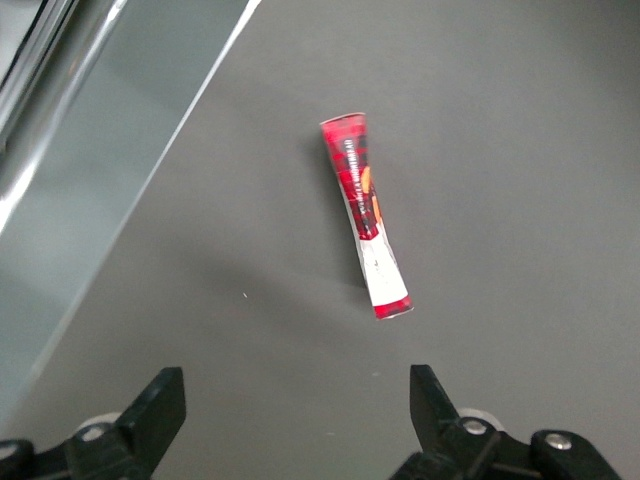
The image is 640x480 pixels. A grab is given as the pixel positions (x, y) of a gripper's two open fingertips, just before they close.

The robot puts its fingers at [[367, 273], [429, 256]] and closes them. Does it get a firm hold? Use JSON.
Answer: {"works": false, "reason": "finger_hits_object"}

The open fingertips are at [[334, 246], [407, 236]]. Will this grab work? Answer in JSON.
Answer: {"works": true}

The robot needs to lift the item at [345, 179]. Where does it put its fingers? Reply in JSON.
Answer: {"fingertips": [[341, 227], [390, 212]]}

